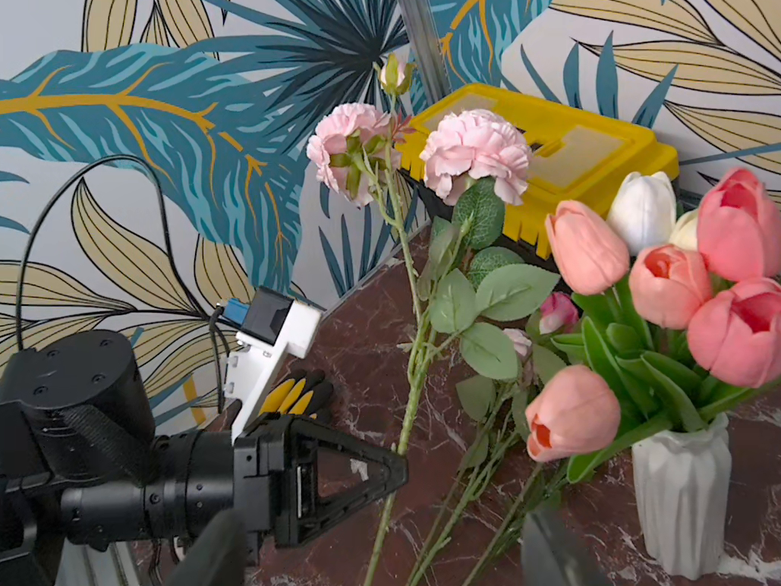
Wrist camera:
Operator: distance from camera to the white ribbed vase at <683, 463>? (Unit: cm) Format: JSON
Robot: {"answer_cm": 32.4}
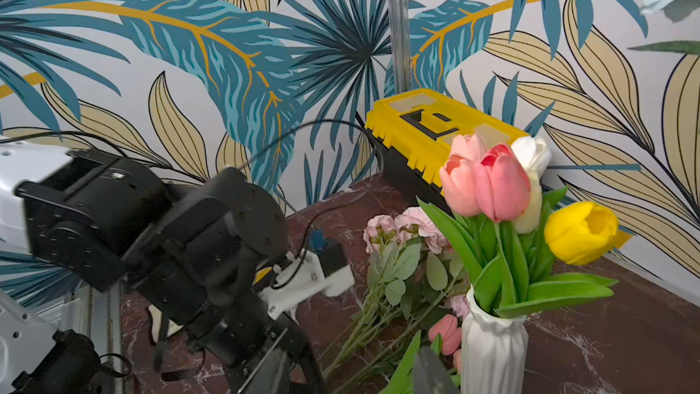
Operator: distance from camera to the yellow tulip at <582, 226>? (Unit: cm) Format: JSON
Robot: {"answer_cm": 22.9}
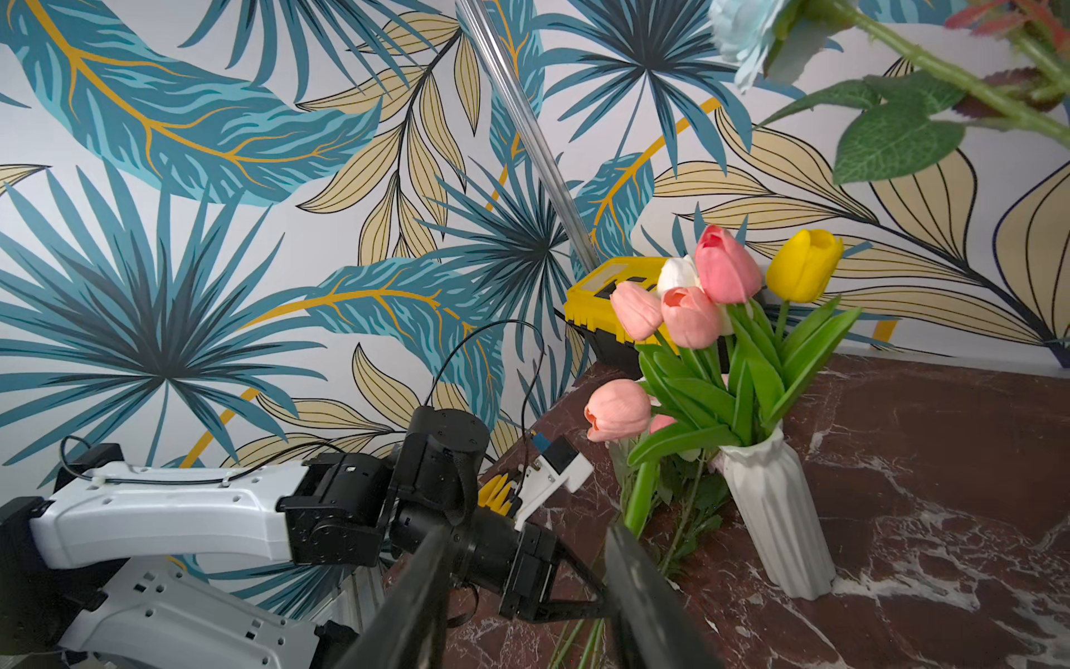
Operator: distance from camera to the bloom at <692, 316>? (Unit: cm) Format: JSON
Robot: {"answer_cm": 23.5}
